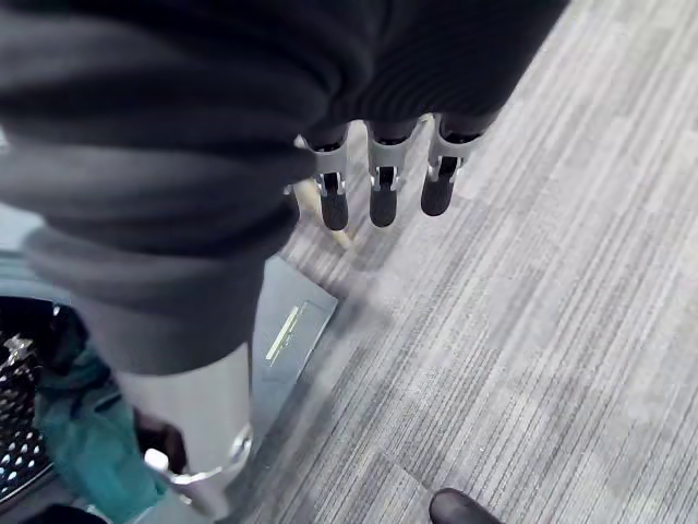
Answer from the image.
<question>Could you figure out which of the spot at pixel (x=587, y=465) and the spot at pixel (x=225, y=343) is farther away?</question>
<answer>The spot at pixel (x=587, y=465)</answer>
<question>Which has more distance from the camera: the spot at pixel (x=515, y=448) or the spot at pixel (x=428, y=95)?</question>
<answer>The spot at pixel (x=515, y=448)</answer>
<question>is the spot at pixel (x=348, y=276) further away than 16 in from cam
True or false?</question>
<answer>True</answer>
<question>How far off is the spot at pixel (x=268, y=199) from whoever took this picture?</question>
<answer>2.3 in</answer>
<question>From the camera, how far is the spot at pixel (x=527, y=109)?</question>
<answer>29.0 in</answer>
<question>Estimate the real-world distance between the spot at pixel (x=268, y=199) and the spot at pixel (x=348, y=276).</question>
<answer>26.9 in</answer>
